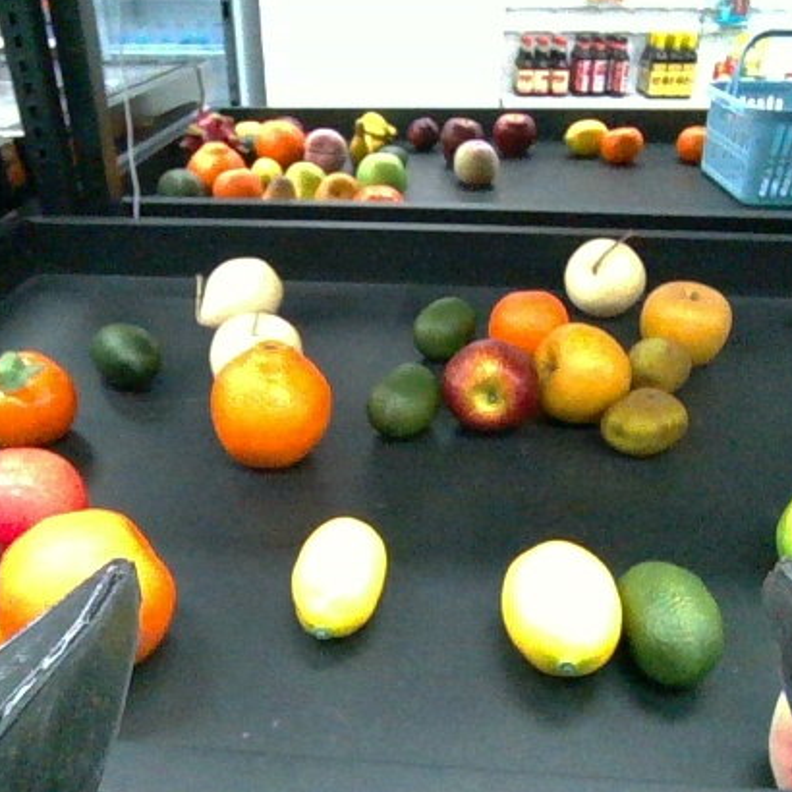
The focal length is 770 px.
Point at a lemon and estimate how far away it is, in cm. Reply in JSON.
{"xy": [563, 603], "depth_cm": 43.9}
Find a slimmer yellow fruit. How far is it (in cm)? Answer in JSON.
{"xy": [339, 574], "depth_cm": 47.8}
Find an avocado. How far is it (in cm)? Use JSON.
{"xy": [669, 621], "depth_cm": 43.9}
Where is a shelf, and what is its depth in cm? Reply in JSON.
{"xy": [422, 707], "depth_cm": 44.2}
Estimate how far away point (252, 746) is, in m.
0.418
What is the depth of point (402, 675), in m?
0.462
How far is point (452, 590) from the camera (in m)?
0.525
